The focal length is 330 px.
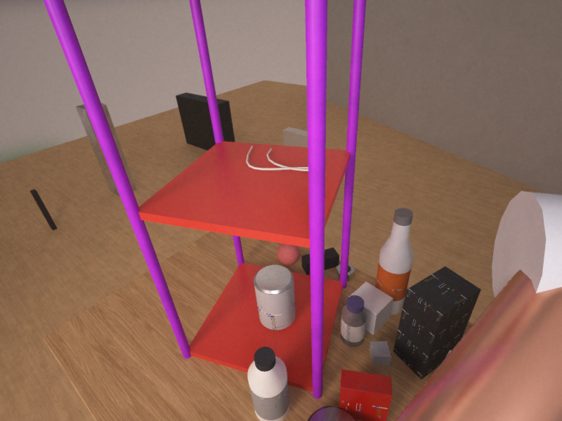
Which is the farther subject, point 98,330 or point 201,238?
point 201,238

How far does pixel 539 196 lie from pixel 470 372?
136 millimetres

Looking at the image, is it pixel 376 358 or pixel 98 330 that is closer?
pixel 376 358

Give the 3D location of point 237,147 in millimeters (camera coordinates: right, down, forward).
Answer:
(-79, -115, 600)

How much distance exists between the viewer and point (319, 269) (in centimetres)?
37.8

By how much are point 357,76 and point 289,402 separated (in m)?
0.525

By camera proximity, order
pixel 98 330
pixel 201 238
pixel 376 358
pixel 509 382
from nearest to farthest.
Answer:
pixel 509 382 < pixel 376 358 < pixel 98 330 < pixel 201 238

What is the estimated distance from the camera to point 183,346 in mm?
595

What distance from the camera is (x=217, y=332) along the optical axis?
643 millimetres

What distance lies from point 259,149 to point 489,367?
1.532 feet

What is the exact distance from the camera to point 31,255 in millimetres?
2292

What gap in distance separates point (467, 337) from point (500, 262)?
98 millimetres

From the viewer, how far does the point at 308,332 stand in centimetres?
63.1

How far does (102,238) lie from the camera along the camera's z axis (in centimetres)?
240.4

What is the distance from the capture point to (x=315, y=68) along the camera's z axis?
0.846ft

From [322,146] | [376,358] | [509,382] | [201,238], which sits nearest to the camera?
[509,382]

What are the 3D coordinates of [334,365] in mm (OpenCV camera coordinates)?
(95, 277, 586)

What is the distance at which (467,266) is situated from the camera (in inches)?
76.36

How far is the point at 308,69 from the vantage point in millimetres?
262

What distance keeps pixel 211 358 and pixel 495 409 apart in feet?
1.665

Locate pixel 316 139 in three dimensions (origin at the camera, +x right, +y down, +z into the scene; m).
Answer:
(0.031, -0.063, 0.291)

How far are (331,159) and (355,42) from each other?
0.171m

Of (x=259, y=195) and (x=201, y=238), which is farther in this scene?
(x=201, y=238)
